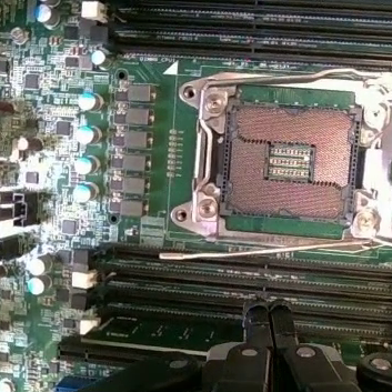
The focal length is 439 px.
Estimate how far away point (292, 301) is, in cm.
20.0
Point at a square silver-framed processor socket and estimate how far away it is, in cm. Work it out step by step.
Pixel: (288, 162)
Opposite edges: (359, 239), (372, 73)
Apparent size = sqrt((372 - 359)^2 + (239 - 73)^2) = 167 px
True size: about 7.3 cm
Depth = focal length * true size / apparent size = 439 * 7.3 / 167 = 19.2 cm
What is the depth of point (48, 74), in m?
0.205
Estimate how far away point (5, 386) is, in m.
0.216
